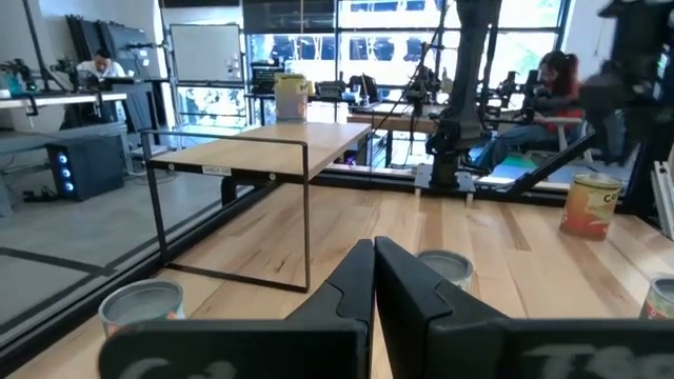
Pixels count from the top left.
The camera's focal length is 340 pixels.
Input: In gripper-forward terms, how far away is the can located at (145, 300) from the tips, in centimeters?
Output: 17
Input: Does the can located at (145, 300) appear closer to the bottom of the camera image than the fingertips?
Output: yep
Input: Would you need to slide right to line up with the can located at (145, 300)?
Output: nope
